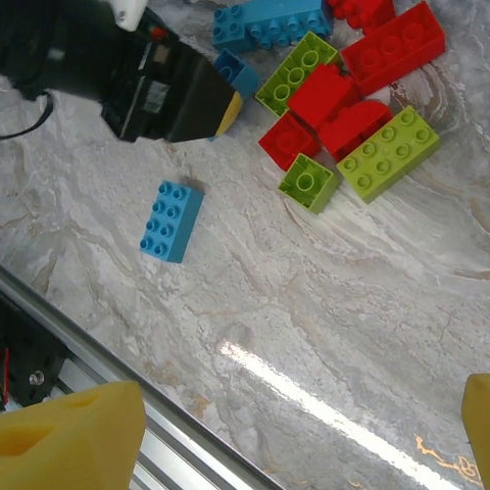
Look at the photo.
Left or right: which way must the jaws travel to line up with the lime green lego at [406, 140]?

right

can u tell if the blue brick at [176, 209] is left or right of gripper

left

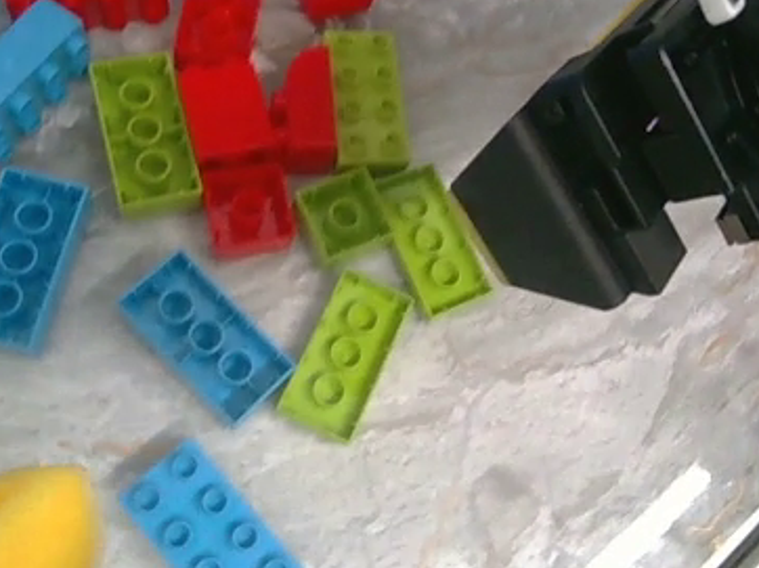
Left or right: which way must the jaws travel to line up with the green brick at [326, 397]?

left

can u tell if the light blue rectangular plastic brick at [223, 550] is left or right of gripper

left

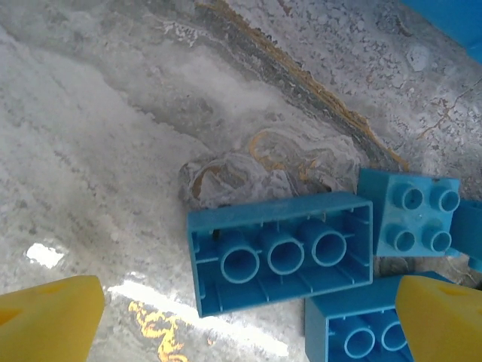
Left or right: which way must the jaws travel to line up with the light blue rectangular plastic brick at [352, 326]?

right

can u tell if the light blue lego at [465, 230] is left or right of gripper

right

